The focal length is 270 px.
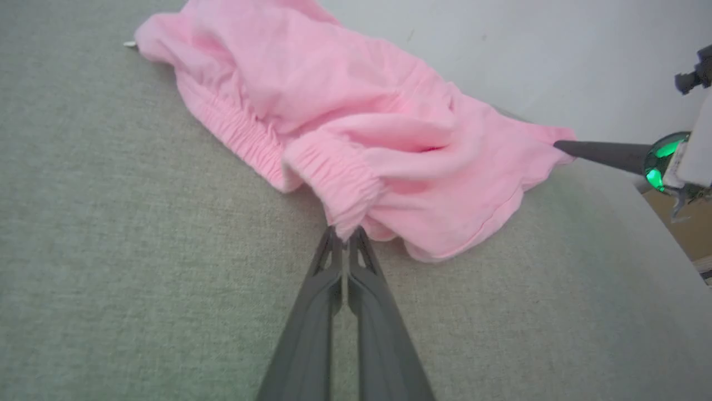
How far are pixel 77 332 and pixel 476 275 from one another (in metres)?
0.21

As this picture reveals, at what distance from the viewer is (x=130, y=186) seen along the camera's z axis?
12.9cm

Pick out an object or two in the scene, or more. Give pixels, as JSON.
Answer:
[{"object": "waistband", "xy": [339, 184]}]

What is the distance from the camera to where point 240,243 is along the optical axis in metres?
0.14

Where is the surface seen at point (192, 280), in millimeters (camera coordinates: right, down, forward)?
(-73, 31, 120)

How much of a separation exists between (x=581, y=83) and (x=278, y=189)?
70.7 centimetres

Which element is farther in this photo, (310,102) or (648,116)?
(648,116)

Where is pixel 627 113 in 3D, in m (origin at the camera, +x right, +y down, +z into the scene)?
(0.661, -0.240, 0.635)

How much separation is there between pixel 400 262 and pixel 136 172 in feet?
0.49

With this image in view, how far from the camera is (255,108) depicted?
0.474 feet

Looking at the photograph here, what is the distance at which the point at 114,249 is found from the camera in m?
0.11

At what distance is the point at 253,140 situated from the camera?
0.510ft

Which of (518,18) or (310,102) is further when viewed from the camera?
(518,18)

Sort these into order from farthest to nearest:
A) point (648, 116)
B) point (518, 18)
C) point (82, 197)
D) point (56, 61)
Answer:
1. point (648, 116)
2. point (518, 18)
3. point (56, 61)
4. point (82, 197)

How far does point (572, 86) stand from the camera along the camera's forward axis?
564 mm

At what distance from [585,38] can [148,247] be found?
71.3 centimetres

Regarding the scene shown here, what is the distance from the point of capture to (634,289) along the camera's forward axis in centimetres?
29.4

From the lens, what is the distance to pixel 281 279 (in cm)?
13.6
